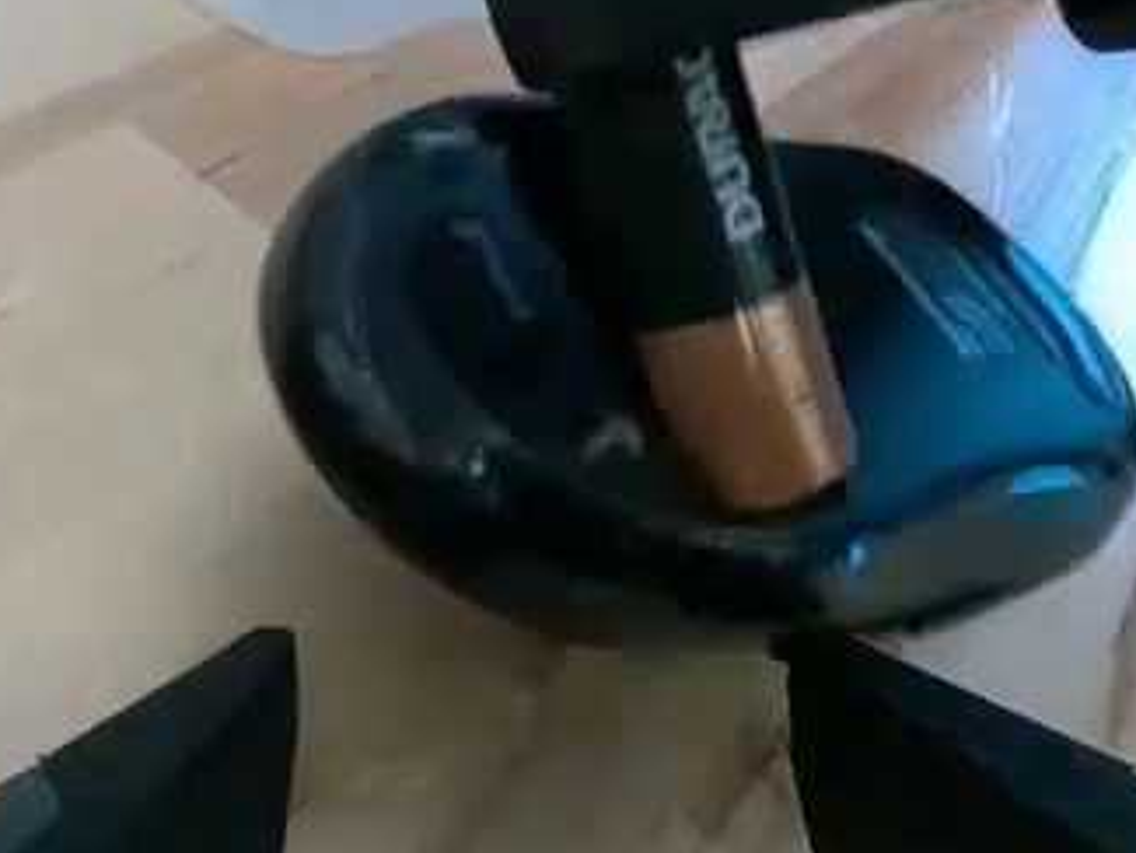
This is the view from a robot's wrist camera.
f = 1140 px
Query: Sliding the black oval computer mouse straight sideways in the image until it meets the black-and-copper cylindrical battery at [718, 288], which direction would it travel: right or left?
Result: Right.
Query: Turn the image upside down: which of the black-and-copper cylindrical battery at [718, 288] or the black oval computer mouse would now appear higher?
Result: The black oval computer mouse.
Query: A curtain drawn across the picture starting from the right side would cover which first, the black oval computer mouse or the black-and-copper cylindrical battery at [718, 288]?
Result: The black-and-copper cylindrical battery.
